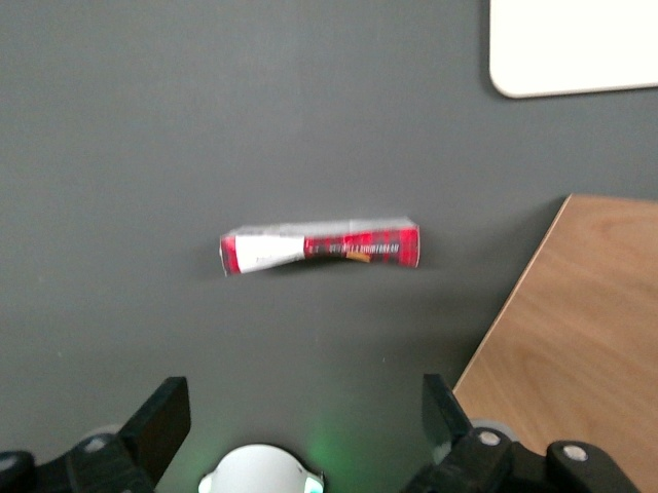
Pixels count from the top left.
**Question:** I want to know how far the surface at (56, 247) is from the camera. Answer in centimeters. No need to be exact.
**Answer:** 54 cm

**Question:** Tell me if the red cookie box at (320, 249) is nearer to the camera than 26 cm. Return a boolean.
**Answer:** false

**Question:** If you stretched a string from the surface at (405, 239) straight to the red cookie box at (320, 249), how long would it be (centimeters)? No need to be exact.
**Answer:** 9 cm

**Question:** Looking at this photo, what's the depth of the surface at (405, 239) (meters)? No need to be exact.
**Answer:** 0.41 m

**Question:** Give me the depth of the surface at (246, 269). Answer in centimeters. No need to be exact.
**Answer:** 43 cm

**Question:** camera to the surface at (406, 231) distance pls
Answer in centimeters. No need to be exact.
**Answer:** 41 cm

